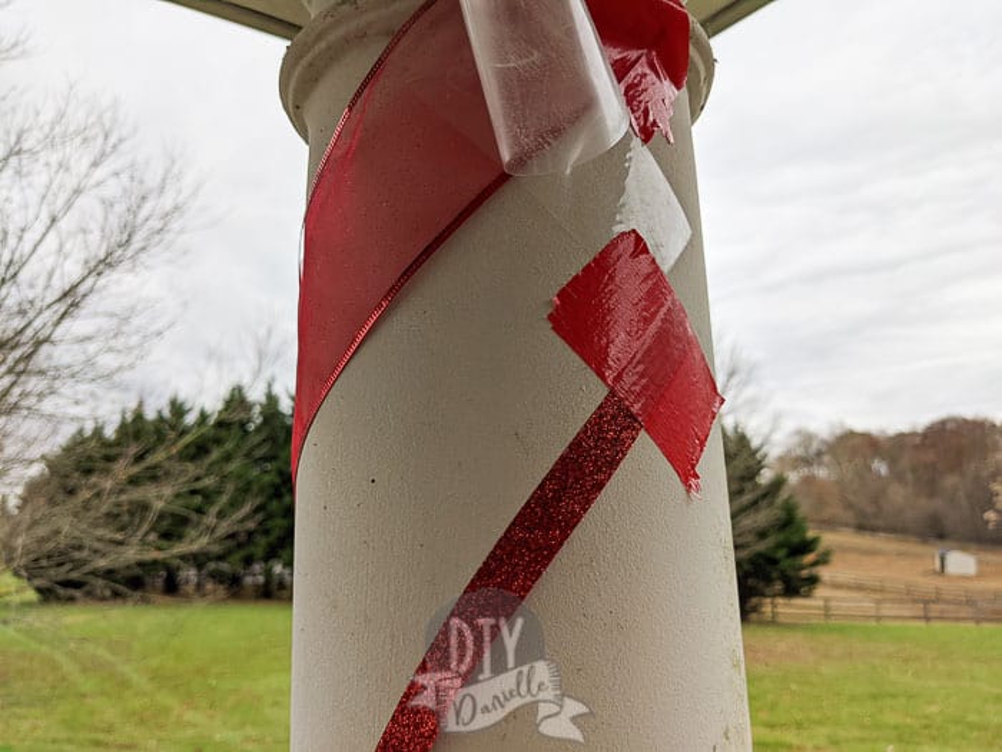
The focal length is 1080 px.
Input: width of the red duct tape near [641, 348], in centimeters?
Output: My estimate is 4.1 centimeters.
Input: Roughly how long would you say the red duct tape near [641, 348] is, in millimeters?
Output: Probably 100 millimeters.
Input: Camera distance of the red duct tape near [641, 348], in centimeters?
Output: Somewhere near 42.6 centimeters.
